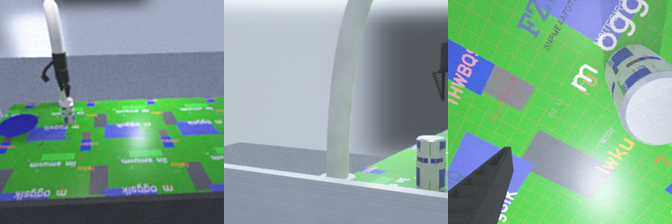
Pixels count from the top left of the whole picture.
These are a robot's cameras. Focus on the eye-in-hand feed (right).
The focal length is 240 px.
Question: For alignment with the can, is a rightward move of the end effector required? True or false?
Answer: True.

Question: Moving forward 180 millimeters along where it's aimed, does the hand stay short of the can? True or false?
Answer: False.

